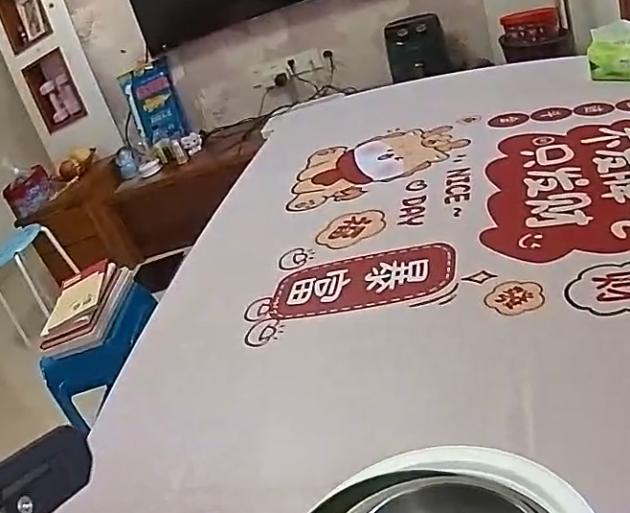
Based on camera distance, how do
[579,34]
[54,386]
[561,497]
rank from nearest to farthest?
[561,497]
[54,386]
[579,34]

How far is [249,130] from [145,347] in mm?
1946

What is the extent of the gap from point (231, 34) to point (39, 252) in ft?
4.312

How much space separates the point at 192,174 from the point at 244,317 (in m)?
1.875

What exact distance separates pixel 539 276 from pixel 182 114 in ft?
7.762

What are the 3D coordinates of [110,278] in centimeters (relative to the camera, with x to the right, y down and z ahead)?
(-50.5, 3.6, 138.5)

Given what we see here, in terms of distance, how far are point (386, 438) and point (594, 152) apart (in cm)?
48.5

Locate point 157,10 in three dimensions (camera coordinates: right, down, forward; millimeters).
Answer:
(-743, -1082, 2381)

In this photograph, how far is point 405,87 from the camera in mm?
1130

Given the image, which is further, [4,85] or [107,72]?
[4,85]

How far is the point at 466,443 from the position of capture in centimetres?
40.8

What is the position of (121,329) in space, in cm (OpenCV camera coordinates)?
(-46.5, 15.2, 133.6)

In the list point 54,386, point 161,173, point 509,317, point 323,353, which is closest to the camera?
point 509,317

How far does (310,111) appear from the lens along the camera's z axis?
1.195 meters

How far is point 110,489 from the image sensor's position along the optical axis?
0.516 metres

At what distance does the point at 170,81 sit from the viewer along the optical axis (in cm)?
258.2

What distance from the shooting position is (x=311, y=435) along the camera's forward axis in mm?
474

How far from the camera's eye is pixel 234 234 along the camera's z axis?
0.844m

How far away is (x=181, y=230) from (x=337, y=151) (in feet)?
5.820

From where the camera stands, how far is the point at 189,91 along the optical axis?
2.635 metres

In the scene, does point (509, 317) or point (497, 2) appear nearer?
point (509, 317)

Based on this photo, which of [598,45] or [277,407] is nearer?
[277,407]

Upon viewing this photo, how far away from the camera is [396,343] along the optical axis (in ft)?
1.731
